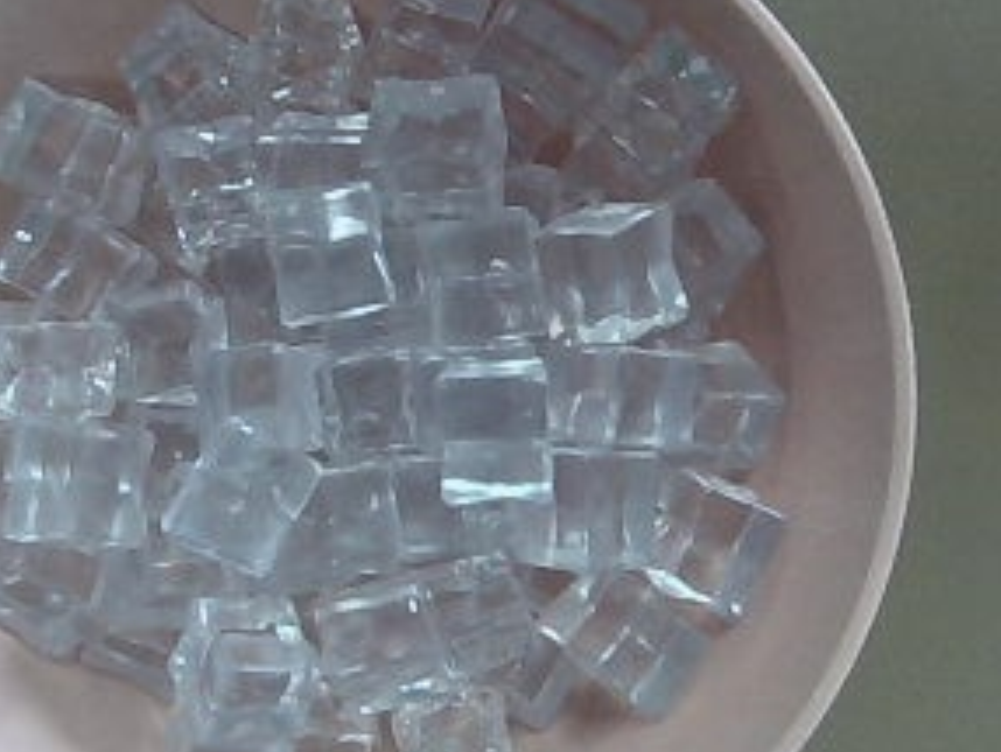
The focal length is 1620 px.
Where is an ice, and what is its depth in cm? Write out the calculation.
Pixel: (607, 257)
Edges: (599, 208), (622, 339)
Apparent size = sqrt((622 - 599)^2 + (339 - 208)^2) = 133 px
Actual size ≈ 2.6 cm
Distance = focal length * actual size / apparent size = 1620 * 2.6 / 133 = 31.7 cm
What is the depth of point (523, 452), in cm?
31.3
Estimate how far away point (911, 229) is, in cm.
37.2
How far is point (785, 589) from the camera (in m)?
0.315
